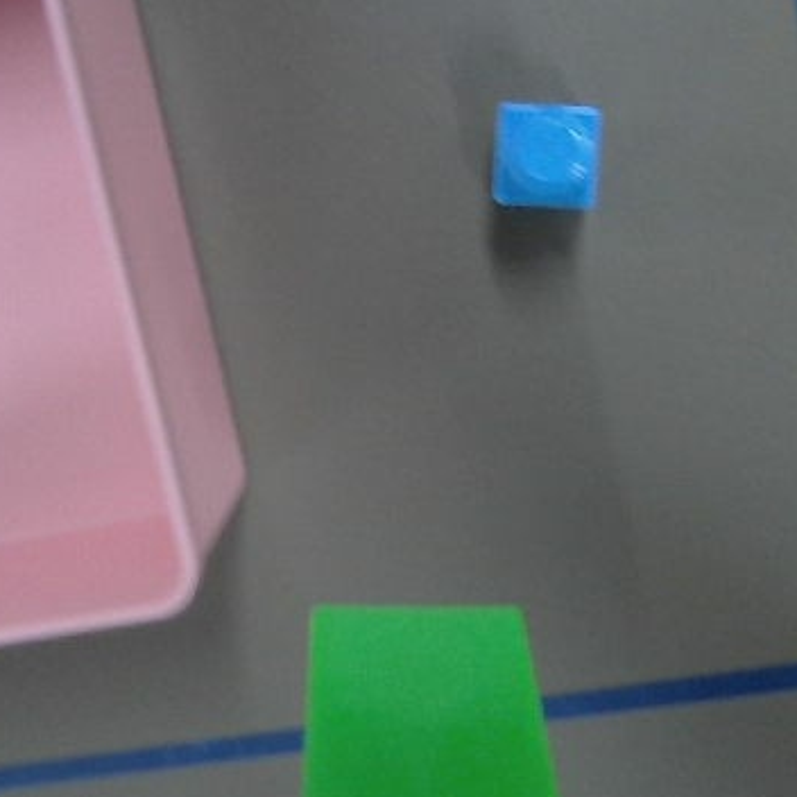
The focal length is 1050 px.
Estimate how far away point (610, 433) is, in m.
0.377
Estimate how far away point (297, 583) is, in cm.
40.2
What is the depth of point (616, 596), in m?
0.382
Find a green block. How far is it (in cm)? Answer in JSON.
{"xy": [429, 755], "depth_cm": 13.4}
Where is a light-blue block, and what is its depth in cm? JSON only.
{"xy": [549, 143], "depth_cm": 31.6}
